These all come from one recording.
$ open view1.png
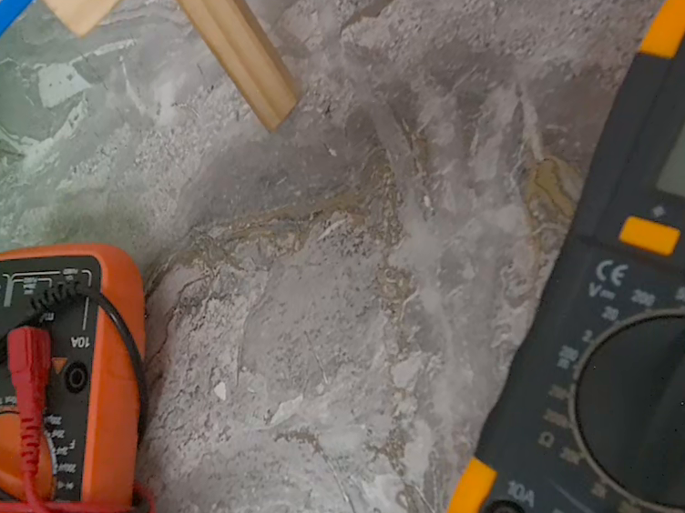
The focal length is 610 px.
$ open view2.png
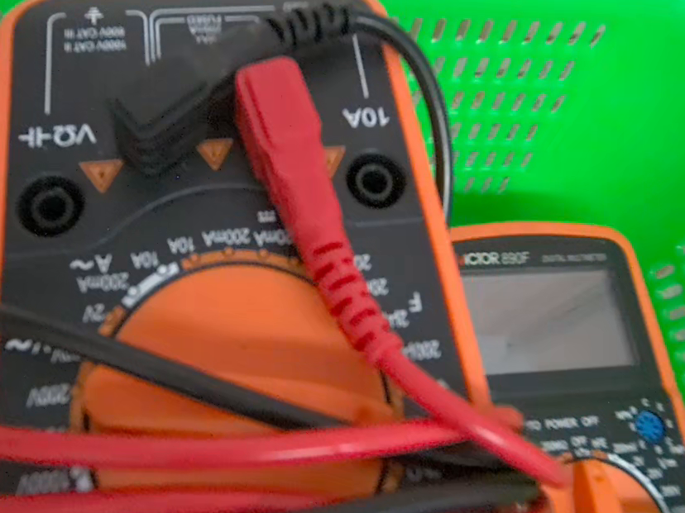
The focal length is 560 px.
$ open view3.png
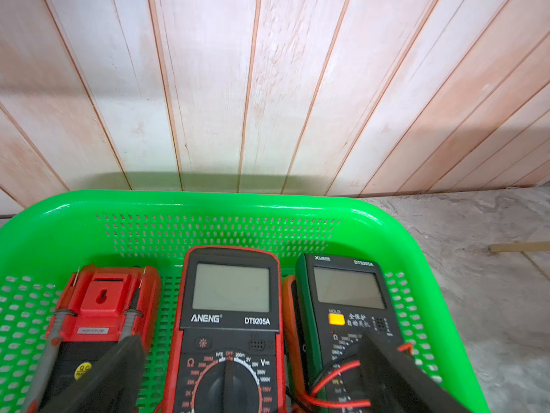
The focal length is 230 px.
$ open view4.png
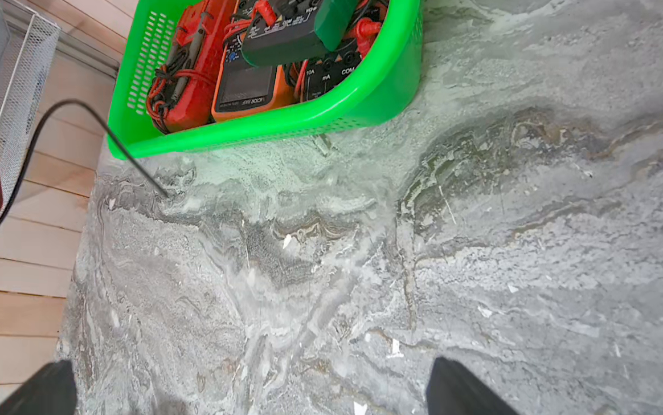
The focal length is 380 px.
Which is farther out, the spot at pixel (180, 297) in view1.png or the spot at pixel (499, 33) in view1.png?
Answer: The spot at pixel (180, 297) in view1.png.
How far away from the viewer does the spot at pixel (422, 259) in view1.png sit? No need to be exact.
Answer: 8 in.
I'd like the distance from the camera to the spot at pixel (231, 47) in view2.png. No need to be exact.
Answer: 3 in.
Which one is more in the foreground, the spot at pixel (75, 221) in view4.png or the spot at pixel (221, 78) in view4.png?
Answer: The spot at pixel (221, 78) in view4.png.
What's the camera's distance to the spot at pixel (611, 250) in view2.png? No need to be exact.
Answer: 8 in.
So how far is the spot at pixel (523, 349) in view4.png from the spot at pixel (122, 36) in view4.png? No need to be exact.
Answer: 30 in.
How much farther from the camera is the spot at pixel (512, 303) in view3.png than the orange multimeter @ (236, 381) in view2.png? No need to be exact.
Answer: 11 in.
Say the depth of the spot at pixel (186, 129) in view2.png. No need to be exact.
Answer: 3 in.
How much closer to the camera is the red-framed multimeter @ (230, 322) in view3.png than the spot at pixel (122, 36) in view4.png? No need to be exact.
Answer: 19 in.
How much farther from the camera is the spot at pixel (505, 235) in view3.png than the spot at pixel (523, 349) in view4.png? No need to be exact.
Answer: 7 in.
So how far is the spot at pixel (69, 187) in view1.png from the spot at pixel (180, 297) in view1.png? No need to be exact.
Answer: 3 in.
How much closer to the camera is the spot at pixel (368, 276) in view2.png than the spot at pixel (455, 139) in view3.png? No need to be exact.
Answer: 10 in.
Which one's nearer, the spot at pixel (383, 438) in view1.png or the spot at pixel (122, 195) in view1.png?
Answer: The spot at pixel (383, 438) in view1.png.
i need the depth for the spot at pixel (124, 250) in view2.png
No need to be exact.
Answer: 3 in.
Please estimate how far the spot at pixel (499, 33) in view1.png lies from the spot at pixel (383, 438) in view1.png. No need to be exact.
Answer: 5 in.
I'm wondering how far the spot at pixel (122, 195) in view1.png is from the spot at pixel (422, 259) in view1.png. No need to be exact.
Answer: 5 in.
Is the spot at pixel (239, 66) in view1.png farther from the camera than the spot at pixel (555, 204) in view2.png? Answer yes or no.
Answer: No.
